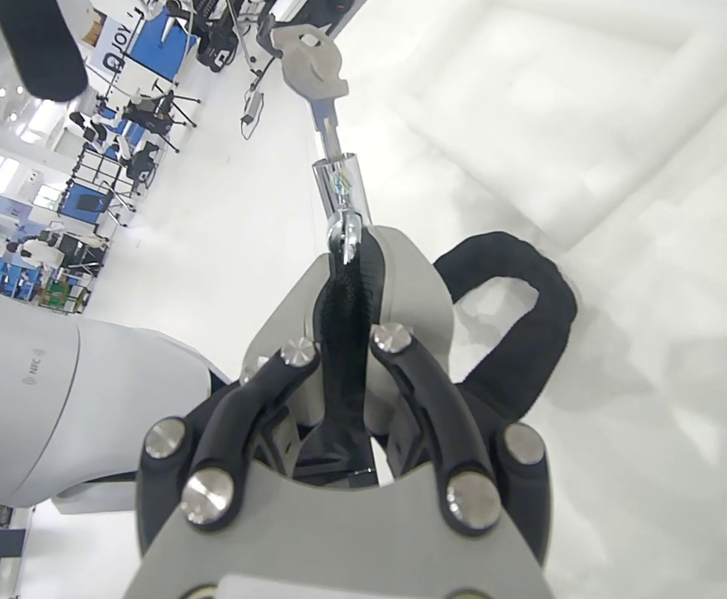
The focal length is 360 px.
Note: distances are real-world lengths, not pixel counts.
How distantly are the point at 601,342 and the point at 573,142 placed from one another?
14.3 cm

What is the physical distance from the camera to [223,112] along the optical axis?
10.237 ft

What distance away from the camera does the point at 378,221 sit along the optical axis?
386 millimetres

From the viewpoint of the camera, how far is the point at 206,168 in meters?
3.01

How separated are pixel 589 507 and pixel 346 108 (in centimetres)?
49.6

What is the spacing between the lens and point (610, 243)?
23.5 centimetres

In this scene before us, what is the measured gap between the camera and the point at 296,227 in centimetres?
175.2

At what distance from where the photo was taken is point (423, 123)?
31.4cm

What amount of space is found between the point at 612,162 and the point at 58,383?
519 millimetres

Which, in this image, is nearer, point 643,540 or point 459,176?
point 643,540

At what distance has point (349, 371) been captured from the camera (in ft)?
0.38

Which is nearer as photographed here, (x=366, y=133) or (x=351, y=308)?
(x=351, y=308)

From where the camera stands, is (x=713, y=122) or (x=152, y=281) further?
(x=152, y=281)

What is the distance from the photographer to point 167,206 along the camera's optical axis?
139.23 inches

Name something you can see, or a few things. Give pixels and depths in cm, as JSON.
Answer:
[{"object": "key", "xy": [312, 70], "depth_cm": 11.8}]

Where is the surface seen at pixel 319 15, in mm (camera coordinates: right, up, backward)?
(-240, 1671, -1900)

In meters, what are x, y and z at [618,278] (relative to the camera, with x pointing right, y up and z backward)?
(0.154, 0.013, -0.229)

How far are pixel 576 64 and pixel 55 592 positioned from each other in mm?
4137
